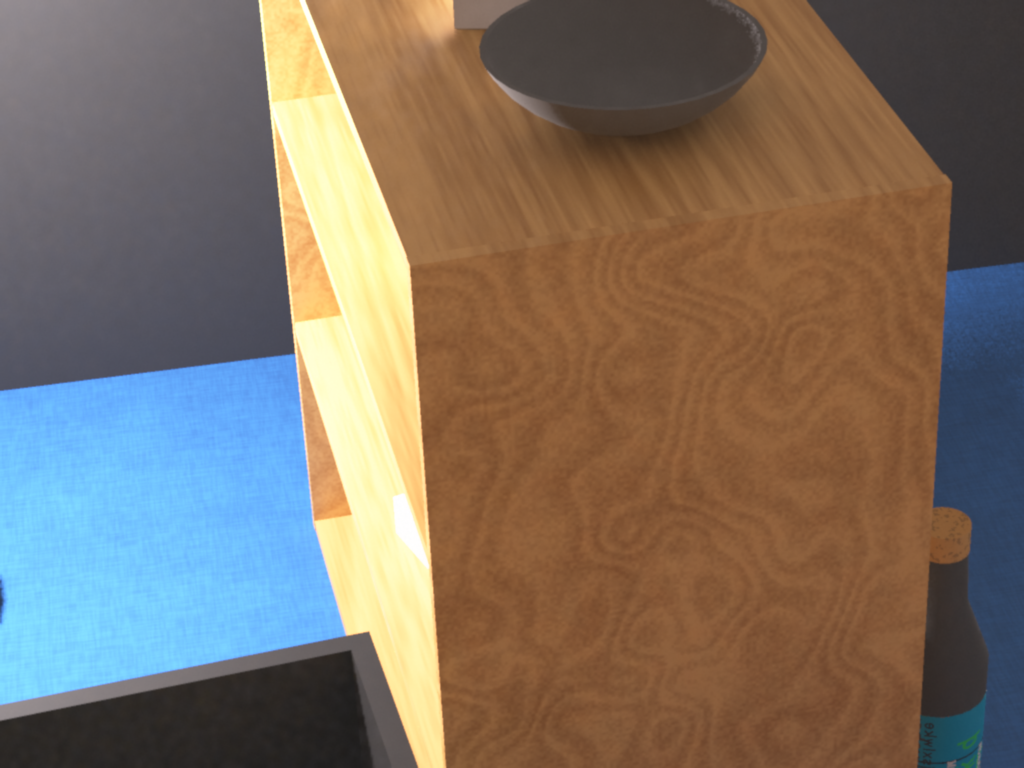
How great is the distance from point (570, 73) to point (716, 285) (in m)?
0.164

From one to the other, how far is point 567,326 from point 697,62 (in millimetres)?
182

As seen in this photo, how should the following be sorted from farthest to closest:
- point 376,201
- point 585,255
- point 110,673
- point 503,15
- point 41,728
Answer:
1. point 110,673
2. point 376,201
3. point 41,728
4. point 503,15
5. point 585,255

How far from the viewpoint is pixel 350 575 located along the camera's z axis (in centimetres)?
179.2

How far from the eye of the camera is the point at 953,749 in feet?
4.912

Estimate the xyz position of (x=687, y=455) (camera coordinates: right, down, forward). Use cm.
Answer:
(8.5, 3.4, 124.7)

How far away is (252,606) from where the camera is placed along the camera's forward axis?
5.843ft

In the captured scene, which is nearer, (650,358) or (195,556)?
(650,358)

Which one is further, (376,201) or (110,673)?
(110,673)

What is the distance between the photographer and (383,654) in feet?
5.638

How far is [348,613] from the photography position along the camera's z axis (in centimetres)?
175.7

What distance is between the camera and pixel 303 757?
4.923ft

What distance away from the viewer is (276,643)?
5.729ft

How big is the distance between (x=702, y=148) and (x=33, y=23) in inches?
30.53

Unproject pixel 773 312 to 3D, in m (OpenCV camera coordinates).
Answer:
(0.123, -0.034, 1.214)

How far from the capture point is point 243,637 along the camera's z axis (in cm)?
175.3

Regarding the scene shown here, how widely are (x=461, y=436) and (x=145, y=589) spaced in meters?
0.646
